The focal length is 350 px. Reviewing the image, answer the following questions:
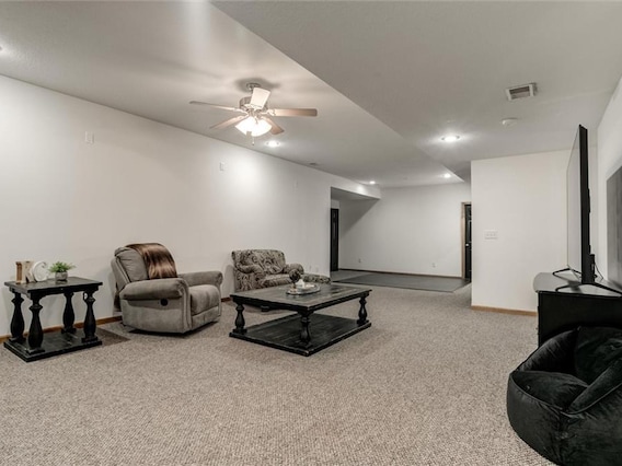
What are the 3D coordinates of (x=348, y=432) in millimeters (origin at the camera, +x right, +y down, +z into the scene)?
(204, 1095, 1944)

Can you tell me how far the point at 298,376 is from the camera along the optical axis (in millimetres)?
2699

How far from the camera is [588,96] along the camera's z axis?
10.4 ft

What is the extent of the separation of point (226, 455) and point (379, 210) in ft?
31.9

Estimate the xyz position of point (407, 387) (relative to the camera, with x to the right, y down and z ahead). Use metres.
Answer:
(0.69, 1.11, 2.56)

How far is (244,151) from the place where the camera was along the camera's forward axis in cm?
611

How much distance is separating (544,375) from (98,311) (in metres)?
4.41

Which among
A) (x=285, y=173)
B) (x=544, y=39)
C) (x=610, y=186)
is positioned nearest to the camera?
(x=544, y=39)

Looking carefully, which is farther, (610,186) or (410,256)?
(410,256)

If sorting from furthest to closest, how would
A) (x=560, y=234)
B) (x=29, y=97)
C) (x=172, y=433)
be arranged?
(x=560, y=234)
(x=29, y=97)
(x=172, y=433)

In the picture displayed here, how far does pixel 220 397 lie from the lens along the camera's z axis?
2.33 metres

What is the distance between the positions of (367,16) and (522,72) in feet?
4.79

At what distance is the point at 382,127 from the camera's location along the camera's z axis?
4.87m

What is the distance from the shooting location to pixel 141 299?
12.1ft

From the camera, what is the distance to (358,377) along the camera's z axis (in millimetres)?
2702

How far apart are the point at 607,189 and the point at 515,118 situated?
1078 mm

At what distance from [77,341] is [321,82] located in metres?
3.46

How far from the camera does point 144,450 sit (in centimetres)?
174

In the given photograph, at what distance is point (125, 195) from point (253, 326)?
2311 mm

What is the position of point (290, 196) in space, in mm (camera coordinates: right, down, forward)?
(-425, -751, 7204)

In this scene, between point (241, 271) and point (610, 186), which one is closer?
point (610, 186)

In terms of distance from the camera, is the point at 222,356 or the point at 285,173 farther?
the point at 285,173

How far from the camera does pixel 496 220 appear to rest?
5.54 m
